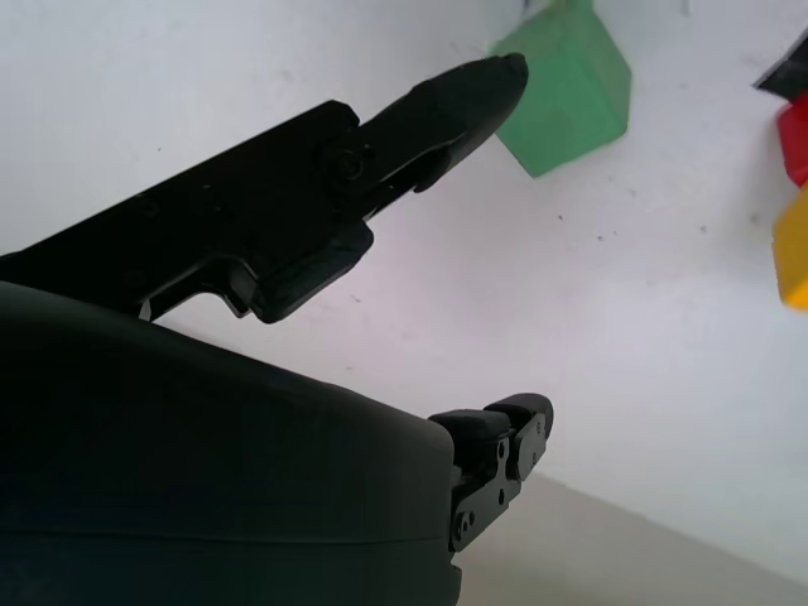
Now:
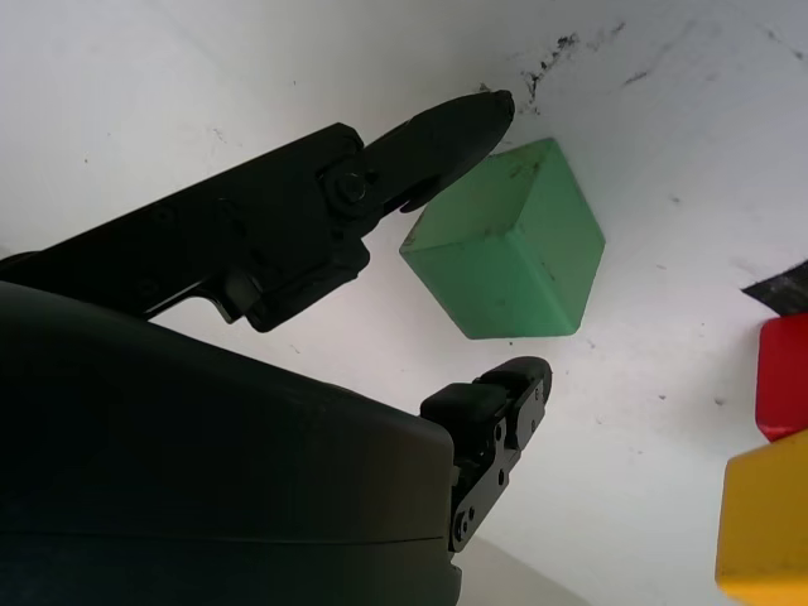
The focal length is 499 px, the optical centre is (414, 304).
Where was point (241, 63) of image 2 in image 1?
out of view
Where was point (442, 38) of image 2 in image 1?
out of view
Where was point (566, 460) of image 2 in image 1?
[623, 340]
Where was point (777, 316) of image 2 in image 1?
[787, 102]
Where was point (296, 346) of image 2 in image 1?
[356, 295]
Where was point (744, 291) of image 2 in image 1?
[755, 86]
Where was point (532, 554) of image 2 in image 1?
[601, 479]
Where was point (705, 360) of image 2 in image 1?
[733, 173]
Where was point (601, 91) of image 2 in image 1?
out of view
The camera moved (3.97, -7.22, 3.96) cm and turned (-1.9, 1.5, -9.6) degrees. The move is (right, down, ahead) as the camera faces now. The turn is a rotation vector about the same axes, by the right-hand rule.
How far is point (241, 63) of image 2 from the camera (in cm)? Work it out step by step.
Match in image 1: out of view, so can't triangulate
Estimated depth ≈ 20.5 cm
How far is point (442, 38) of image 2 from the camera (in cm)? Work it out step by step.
Match in image 1: out of view, so can't triangulate
Estimated depth ≈ 15.6 cm
